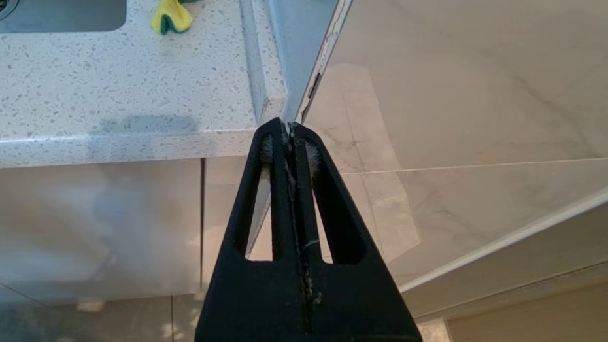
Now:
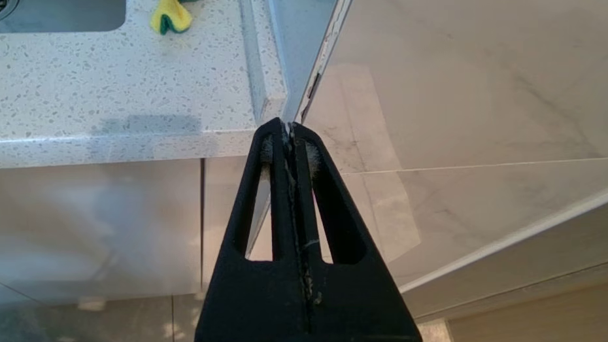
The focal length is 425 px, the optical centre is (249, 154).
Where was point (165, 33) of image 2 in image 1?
[165, 33]
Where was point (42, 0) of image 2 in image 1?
[42, 0]
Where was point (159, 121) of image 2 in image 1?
[160, 121]
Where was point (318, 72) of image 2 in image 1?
[319, 72]
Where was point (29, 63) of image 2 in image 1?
[30, 63]
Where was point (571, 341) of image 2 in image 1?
[569, 341]
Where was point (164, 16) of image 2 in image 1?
[165, 16]
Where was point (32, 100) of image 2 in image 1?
[33, 100]
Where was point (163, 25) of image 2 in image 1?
[163, 26]
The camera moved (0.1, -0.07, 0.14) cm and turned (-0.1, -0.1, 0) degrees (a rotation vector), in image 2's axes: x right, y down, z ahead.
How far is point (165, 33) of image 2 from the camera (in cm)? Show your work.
Same point in image 1: (165, 33)
Lens distortion: small
Corrected for the turn = (165, 33) rotated by (0.1, 0.1, 0) degrees = (166, 32)
Disparity in x = 166 - 165 = 1 px, too small to triangulate
Depth ≈ 34.4 cm
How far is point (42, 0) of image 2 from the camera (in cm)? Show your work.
Same point in image 1: (42, 0)
Lens distortion: small
Corrected for the turn = (42, 0) rotated by (0.1, 0.1, 0) degrees = (43, -1)
Disparity in x = 43 - 42 = 1 px, too small to triangulate
Depth ≈ 63.1 cm
